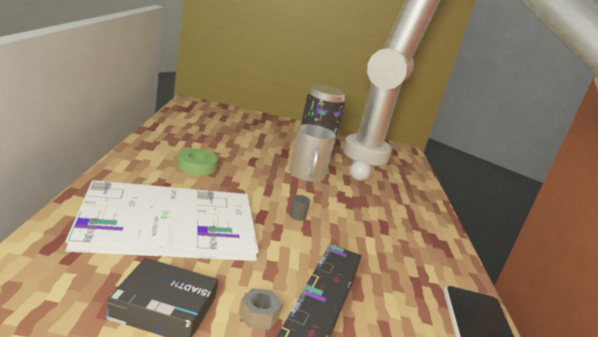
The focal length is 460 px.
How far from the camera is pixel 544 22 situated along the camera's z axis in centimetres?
64.8

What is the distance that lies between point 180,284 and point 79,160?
44.2cm

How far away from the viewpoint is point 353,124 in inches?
44.78

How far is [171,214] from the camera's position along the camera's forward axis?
61.4 cm

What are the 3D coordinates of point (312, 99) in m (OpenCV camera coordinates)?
(0.027, -0.131, 0.877)

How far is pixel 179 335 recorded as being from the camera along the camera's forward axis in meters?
0.44

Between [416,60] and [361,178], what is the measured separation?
1.229 ft

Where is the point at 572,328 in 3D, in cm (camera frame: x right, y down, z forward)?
(58.2, 34.0, 96.8)

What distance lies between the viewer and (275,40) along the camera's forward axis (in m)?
1.07

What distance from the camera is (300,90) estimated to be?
111.1 cm

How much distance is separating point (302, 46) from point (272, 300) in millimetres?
717

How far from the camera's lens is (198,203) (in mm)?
656

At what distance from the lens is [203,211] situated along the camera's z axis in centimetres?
63.8

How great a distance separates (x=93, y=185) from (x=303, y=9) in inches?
24.55

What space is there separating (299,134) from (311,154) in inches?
1.63

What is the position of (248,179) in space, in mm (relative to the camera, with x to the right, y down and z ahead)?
(-86, 19, 785)

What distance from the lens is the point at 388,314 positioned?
54.0 centimetres
